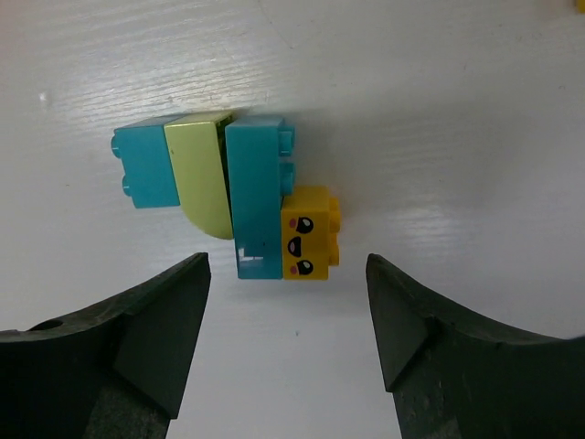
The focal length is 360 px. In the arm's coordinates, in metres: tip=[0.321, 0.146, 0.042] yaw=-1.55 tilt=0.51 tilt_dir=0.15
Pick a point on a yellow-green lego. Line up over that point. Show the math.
Yellow-green lego: at (196, 139)
Going straight down, the gripper lands at: (286, 262)
Gap right in the picture ≈ -0.032 m
Gap up in the picture ≈ 0.051 m
Picture right, in the arm's axes = (cos(yaw), sin(yaw)) = (cos(-1.55), sin(-1.55)) = (0.021, -1.000)
Picture up, in the arm's axes = (-sin(yaw), cos(yaw)) = (1.000, 0.021)
Move = gap right * picture right + gap up * picture up = -0.032 * (0.021, -1.000) + 0.051 * (1.000, 0.021) = (0.050, 0.033) m
Target = tip + move = (0.321, 0.146) + (0.050, 0.033) = (0.371, 0.179) m
Length of the move = sqrt(0.050^2 + 0.033^2) = 0.060 m
Lined up before moving (within 0.02 m)? 0.060 >= 0.02, so no
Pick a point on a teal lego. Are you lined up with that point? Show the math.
Teal lego: at (259, 141)
Going straight down, the gripper lands at: (286, 262)
Gap right in the picture ≈ -0.009 m
Gap up in the picture ≈ 0.050 m
Picture right, in the arm's axes = (cos(yaw), sin(yaw)) = (cos(-1.55), sin(-1.55)) = (0.021, -1.000)
Picture up, in the arm's axes = (-sin(yaw), cos(yaw)) = (1.000, 0.021)
Move = gap right * picture right + gap up * picture up = -0.009 * (0.021, -1.000) + 0.050 * (1.000, 0.021) = (0.050, 0.010) m
Target = tip + move = (0.321, 0.146) + (0.050, 0.010) = (0.371, 0.156) m
Length of the move = sqrt(0.050^2 + 0.010^2) = 0.051 m
Lined up (within 0.02 m)? 0.051 >= 0.02, so no
